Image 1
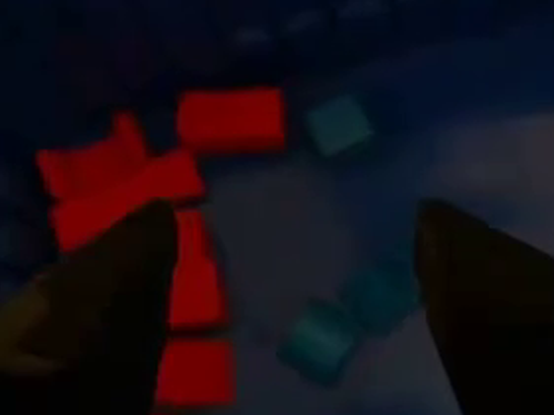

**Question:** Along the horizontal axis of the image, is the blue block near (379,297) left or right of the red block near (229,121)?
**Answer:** Right.

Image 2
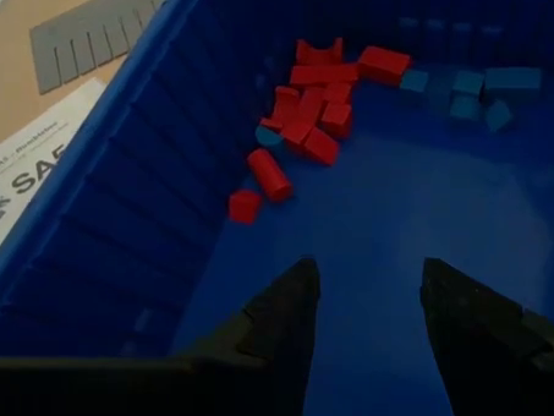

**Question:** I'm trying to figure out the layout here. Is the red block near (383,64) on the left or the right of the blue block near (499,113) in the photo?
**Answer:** Left.

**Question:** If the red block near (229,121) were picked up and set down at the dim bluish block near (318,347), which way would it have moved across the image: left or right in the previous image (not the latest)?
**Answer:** Right.

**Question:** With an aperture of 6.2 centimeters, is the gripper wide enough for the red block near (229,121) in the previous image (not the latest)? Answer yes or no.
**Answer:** Yes.

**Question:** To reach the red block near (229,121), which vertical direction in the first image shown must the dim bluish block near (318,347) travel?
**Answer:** Up.

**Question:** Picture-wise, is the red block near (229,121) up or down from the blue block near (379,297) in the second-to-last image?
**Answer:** Up.

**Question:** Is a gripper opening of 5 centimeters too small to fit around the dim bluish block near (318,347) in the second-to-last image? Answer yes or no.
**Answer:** No.

